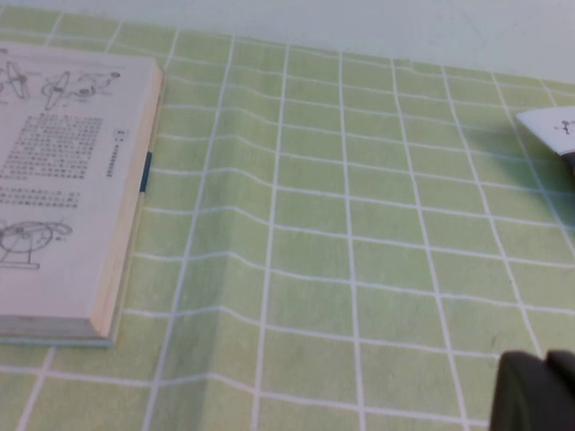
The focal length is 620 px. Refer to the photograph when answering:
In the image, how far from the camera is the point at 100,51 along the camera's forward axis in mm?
495

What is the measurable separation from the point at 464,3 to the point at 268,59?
17.5cm

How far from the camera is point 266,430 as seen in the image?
0.268 m

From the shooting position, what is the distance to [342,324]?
0.321 meters

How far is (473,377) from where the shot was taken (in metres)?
0.308

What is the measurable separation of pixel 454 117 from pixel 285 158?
0.163 meters

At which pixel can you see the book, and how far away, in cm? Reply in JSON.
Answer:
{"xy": [44, 177], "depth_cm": 34.6}

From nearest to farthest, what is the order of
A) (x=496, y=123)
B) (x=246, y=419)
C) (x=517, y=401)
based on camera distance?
(x=517, y=401), (x=246, y=419), (x=496, y=123)

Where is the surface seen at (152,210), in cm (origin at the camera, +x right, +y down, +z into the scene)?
(-8.0, -0.3, 36.4)

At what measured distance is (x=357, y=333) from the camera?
0.318 metres

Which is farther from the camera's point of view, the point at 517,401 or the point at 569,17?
the point at 569,17

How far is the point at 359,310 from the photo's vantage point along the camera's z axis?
1.083 ft

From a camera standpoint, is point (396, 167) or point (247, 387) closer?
point (247, 387)

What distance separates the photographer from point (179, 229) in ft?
1.170

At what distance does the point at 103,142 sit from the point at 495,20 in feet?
1.174

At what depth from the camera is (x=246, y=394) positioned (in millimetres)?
279

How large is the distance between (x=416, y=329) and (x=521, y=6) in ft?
1.127

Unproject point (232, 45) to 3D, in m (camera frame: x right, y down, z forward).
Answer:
(-0.047, -0.147, 0.538)
